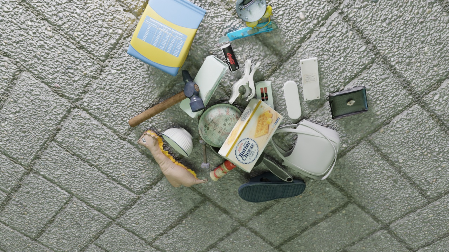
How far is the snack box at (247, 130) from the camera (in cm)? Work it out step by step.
Edges: (268, 105), (233, 163)
Physical size across the line of sight: about 21.2 cm
Apparent size = sqrt((268 - 233)^2 + (163 - 105)^2) = 68 px
Focal length: about 320 px
Distance from the camera = focal length * physical size / apparent size = 320 * 21.2 / 68 = 99.8 cm
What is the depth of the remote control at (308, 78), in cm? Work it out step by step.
Edges: (308, 58), (312, 99)
Physical size across the line of sight: about 13.0 cm
Apparent size = sqrt((312 - 308)^2 + (99 - 58)^2) = 41 px
Distance from the camera = focal length * physical size / apparent size = 320 * 13.0 / 41 = 101.5 cm
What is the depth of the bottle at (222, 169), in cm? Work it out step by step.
Edges: (210, 178), (232, 162)
Physical size across the line of sight: about 9.7 cm
Apparent size = sqrt((232 - 210)^2 + (178 - 162)^2) = 27 px
Distance from the camera = focal length * physical size / apparent size = 320 * 9.7 / 27 = 115.0 cm
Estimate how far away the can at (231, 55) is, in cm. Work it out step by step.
Edges: (224, 44), (235, 71)
Physical size across the line of sight: about 8.6 cm
Apparent size = sqrt((235 - 224)^2 + (71 - 44)^2) = 29 px
Distance from the camera = focal length * physical size / apparent size = 320 * 8.6 / 29 = 94.9 cm
